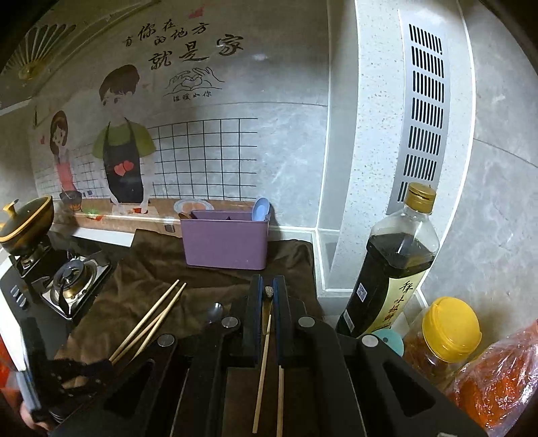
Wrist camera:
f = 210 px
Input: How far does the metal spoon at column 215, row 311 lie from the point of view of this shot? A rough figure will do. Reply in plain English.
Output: In this image, the depth of the metal spoon at column 215, row 311 is roughly 338 mm.
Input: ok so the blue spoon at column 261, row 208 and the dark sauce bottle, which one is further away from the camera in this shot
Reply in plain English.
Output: Checking the blue spoon at column 261, row 208 against the dark sauce bottle, the farther from the camera turns out to be the blue spoon.
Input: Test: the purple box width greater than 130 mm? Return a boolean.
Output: True
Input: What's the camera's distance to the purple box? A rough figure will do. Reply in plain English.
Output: Along the camera's viewing axis, the purple box is 407 mm out.
